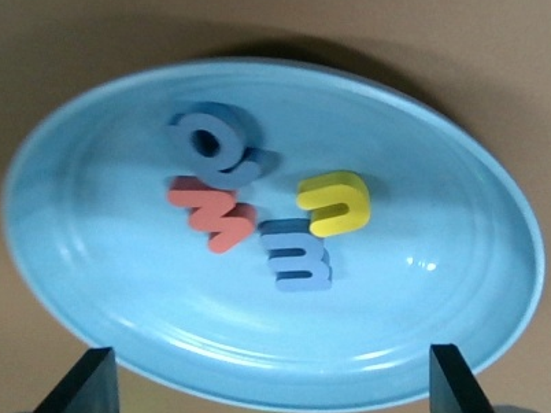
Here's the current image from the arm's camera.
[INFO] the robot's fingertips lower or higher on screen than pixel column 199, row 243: lower
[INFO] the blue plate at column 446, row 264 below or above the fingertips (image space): above
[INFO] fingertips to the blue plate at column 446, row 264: 8.0 centimetres
